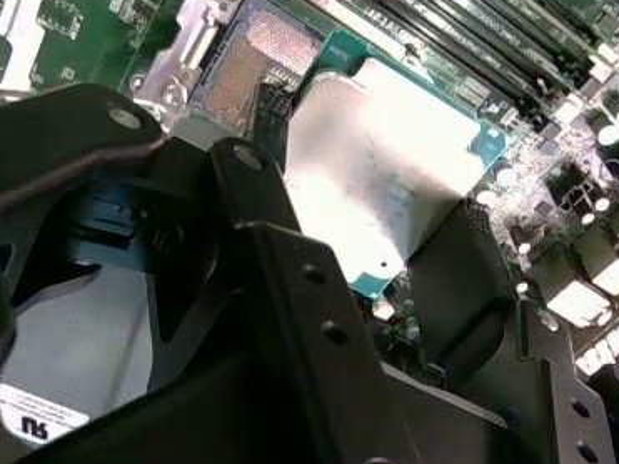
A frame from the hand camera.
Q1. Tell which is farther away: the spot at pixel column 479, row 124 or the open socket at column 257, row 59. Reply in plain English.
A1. From the camera's viewpoint, the farther of the spot at pixel column 479, row 124 and the open socket at column 257, row 59 is the open socket at column 257, row 59.

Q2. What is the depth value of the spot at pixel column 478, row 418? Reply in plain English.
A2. Along the camera's viewing axis, the spot at pixel column 478, row 418 is 9.5 centimeters out.

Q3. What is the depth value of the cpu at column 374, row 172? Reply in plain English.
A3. The cpu at column 374, row 172 is at a depth of 15.1 centimeters.

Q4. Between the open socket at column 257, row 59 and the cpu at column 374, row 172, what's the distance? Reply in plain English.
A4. The open socket at column 257, row 59 and the cpu at column 374, row 172 are 11.6 centimeters apart.

